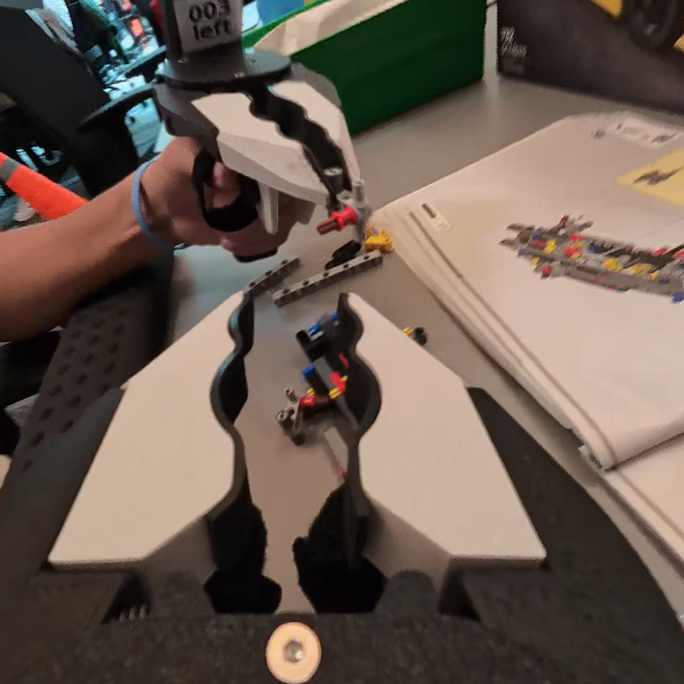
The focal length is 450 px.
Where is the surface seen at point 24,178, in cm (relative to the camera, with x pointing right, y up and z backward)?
(-161.8, 83.0, -214.0)

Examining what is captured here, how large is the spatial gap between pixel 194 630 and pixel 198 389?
49 millimetres

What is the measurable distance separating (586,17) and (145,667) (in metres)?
0.493

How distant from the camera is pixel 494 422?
0.088 m

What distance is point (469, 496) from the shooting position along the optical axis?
7.3 cm

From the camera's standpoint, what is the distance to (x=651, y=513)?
180 mm

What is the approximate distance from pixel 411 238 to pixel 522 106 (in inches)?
7.91

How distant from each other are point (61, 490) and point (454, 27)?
0.536 m

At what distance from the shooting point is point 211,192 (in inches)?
10.00

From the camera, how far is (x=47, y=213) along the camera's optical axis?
2.245 meters

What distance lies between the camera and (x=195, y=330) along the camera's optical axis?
110 millimetres

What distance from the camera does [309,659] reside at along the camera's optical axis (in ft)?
0.167

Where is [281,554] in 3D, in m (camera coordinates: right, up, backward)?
(-0.029, -0.100, -0.208)

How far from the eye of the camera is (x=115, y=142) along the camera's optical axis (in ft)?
3.772

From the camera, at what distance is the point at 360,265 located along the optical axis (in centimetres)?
33.5

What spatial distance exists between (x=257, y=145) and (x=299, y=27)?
13.03 inches

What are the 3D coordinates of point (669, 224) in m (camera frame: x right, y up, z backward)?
(0.181, 0.066, -0.270)
